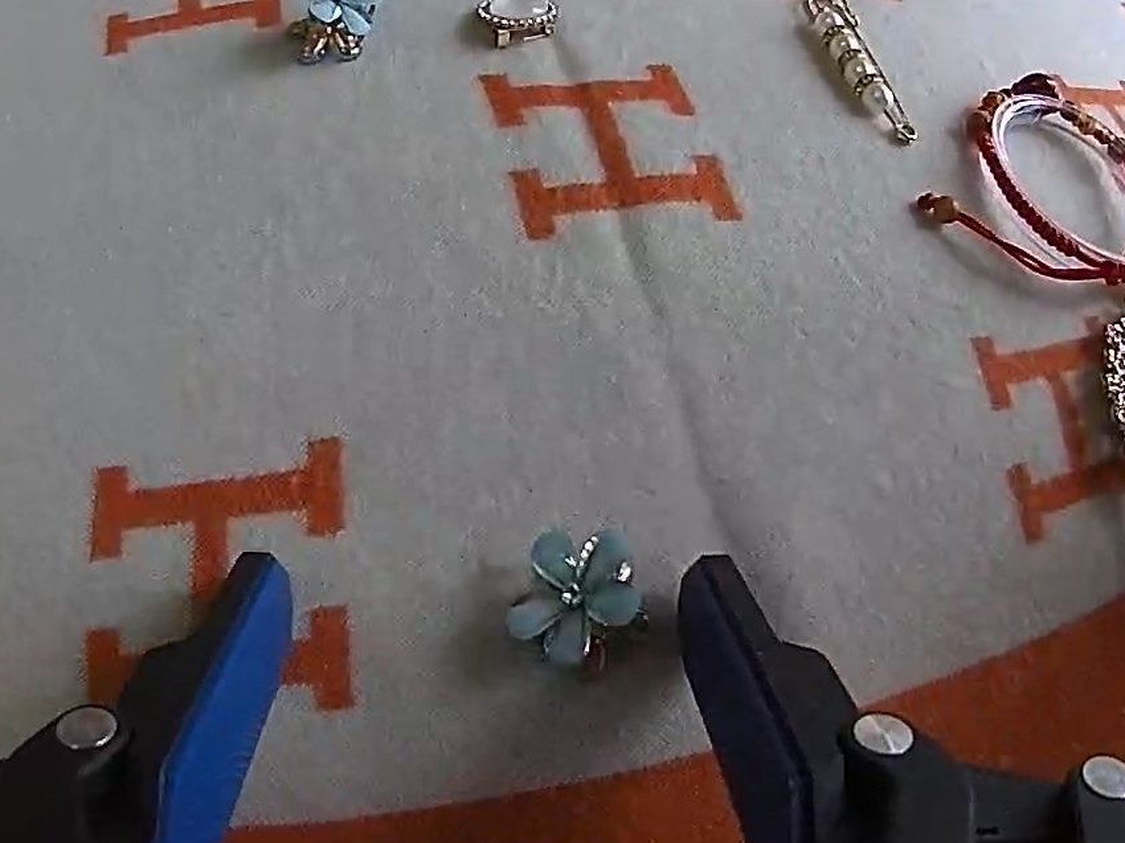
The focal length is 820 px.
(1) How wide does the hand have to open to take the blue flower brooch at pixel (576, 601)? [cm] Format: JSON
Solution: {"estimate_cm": 1.9}
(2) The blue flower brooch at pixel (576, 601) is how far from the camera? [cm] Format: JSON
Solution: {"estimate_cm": 12.2}
